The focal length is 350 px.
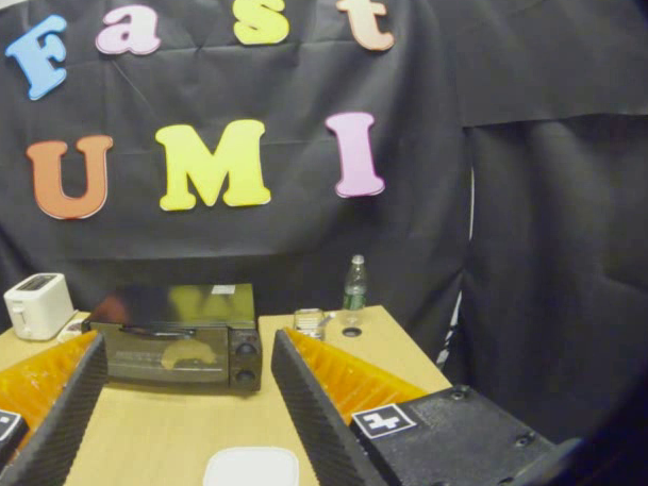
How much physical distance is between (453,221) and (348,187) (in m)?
0.46

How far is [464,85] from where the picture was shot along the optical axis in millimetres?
1110

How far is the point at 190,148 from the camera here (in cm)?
99.3

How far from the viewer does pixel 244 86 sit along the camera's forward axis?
100.1 centimetres

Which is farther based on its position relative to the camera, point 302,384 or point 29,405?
point 302,384

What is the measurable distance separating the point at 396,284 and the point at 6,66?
5.733 feet

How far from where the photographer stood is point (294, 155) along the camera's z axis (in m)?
1.08

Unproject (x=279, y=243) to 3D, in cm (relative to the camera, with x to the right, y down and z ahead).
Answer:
(-14.6, 0.0, 111.6)

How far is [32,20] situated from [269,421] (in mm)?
1643

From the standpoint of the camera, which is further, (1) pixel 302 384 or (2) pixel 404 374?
(2) pixel 404 374

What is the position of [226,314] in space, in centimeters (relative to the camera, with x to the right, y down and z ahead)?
(-17.8, 15.7, 62.6)

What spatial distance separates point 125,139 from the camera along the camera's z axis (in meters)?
0.91

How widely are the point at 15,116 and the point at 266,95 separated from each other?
924mm

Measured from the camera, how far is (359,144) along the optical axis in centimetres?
111.7

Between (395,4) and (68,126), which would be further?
(395,4)

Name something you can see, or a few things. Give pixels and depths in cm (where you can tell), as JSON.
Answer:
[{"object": "glass", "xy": [310, 323]}, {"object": "white plate", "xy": [250, 474]}, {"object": "bottle", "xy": [354, 284], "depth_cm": 96.7}]

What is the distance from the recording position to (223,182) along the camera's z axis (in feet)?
3.42

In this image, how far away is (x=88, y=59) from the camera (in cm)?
80.2
